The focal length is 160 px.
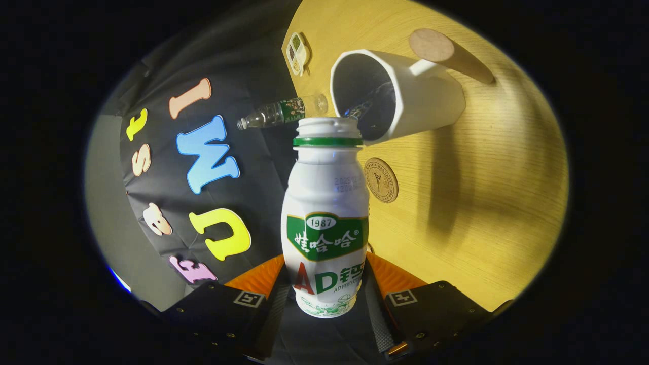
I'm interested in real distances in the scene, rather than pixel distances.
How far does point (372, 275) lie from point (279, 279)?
65mm

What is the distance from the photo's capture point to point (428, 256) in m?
0.226

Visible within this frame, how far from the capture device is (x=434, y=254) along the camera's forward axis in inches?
8.33

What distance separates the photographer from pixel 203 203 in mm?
571

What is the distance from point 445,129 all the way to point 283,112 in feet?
1.100

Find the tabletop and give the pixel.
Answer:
[481, 203]

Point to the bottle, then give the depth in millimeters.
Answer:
(325,223), 80 millimeters

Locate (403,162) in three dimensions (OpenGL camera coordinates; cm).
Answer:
(11.1, 3.8, -22.5)

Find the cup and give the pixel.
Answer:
(401,97)

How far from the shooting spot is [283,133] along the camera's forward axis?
67.4cm

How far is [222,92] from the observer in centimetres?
53.3

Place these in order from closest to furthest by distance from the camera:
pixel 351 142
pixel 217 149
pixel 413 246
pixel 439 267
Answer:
pixel 351 142
pixel 439 267
pixel 413 246
pixel 217 149

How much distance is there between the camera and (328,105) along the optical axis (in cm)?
35.7

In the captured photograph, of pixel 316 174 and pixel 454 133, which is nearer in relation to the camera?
pixel 316 174

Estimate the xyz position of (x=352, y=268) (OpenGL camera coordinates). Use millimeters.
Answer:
(16, -64, -94)

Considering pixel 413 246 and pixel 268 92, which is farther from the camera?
pixel 268 92

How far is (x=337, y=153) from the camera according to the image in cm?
8.0

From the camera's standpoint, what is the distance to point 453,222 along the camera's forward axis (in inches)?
6.52

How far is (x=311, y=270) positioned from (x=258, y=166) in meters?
0.656

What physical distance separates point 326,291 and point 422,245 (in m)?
0.227
